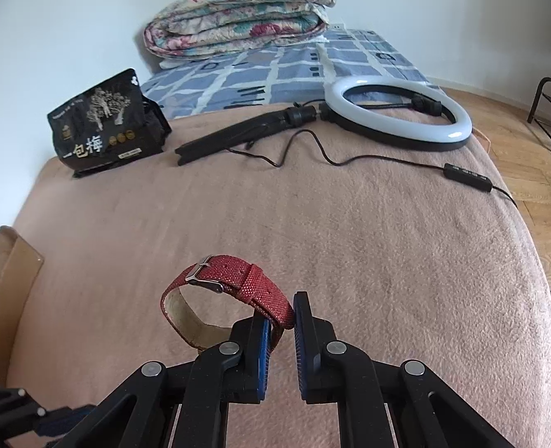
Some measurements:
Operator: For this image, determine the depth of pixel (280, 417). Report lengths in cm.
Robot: The depth is 13.8 centimetres.
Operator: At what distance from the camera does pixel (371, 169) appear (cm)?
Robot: About 27.6 centimetres from the camera.
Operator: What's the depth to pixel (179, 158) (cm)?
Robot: I'd say 35.3 centimetres.
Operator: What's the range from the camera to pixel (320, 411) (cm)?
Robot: Approximately 13.7 centimetres.
